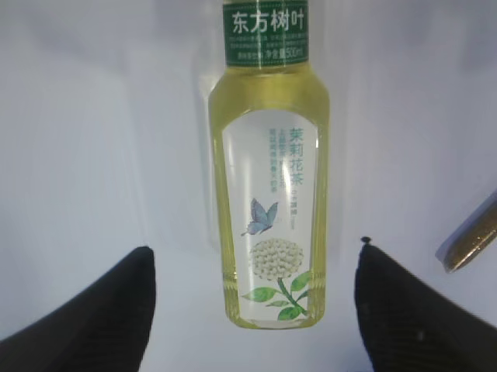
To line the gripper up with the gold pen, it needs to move 6 inches to the right.
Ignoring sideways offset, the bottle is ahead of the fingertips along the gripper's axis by 3 inches.
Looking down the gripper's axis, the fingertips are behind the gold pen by 5 inches.
